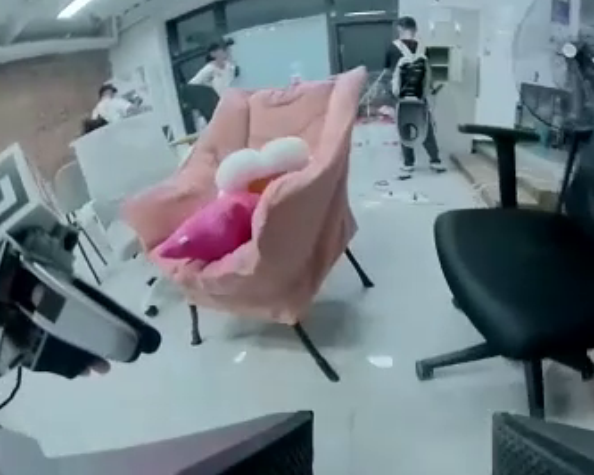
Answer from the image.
- Give the depth of the spot at (x=186, y=306) relative to the camera. Reply in plain English.
- The spot at (x=186, y=306) is at a depth of 134 cm.
- Out of the spot at (x=537, y=58) and the spot at (x=427, y=281), which one is the farther away? Reply in plain English.
- As for the spot at (x=537, y=58) and the spot at (x=427, y=281), the farther away is the spot at (x=537, y=58).
- what is distance between the spot at (x=471, y=441) and the spot at (x=518, y=456)
Reply in plain English.
- Between the spot at (x=471, y=441) and the spot at (x=518, y=456), the distance is 71 cm.
- When you look at this photo, can you tell me which of the two, the spot at (x=471, y=441) or the spot at (x=370, y=108), is positioned farther away from the camera that took it? Reply in plain English.
- When the spot at (x=471, y=441) and the spot at (x=370, y=108) are compared by camera distance, the farther is the spot at (x=370, y=108).
- Order the spot at (x=518, y=456) and the spot at (x=427, y=159) by distance to the camera: which is closest? Reply in plain English.
- Between the spot at (x=427, y=159) and the spot at (x=518, y=456), the nearer to the camera turns out to be the spot at (x=518, y=456).
- Measure how far the spot at (x=427, y=281) and the spot at (x=370, y=108) are from each other. Reply in plain English.
- Going straight from the spot at (x=427, y=281) to the spot at (x=370, y=108) covers 328 cm.
